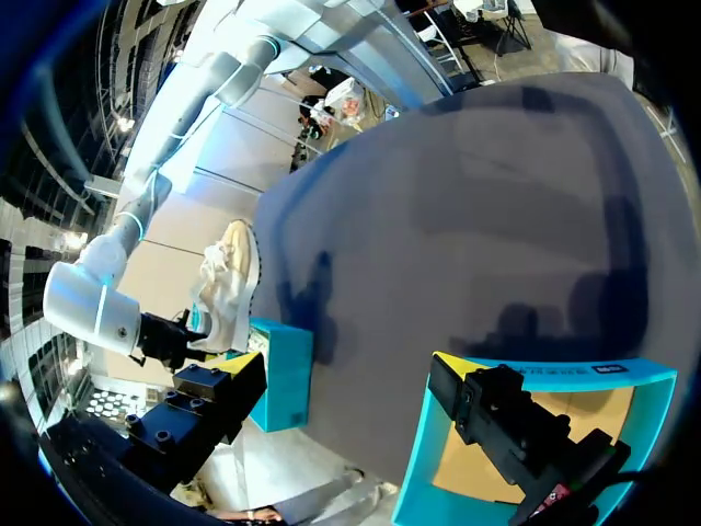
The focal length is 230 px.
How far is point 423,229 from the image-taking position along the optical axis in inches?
18.21

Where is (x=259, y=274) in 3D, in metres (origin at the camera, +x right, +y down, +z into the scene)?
(-0.181, 0.012, 0.446)

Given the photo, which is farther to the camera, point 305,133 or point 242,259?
point 305,133

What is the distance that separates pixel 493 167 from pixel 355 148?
0.457 meters

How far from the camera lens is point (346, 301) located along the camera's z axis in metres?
0.572

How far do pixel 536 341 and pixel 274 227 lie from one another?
983 millimetres

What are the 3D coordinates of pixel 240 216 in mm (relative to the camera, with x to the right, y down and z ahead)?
(-1143, -552, 2226)

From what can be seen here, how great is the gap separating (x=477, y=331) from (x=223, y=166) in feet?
8.273

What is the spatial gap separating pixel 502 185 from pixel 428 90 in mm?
692

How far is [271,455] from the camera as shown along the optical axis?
201.1cm

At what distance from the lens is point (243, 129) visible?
2.092m

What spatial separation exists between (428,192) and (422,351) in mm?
332

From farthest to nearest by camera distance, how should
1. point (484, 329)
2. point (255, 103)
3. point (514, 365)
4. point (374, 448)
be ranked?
point (255, 103) > point (374, 448) > point (484, 329) > point (514, 365)

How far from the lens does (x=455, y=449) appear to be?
0.294 meters

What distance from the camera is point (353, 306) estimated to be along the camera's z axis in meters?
0.555

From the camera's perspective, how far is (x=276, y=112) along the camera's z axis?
2.344 meters

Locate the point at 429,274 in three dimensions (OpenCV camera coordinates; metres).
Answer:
(0.159, 0.012, 0.433)

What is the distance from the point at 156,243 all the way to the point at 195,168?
2.687 ft

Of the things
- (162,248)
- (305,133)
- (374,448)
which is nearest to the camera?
(374,448)

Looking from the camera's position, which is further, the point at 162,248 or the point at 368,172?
the point at 162,248

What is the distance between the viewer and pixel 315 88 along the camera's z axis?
89.13 inches

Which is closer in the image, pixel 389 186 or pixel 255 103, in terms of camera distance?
pixel 389 186

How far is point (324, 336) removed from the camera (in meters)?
0.601
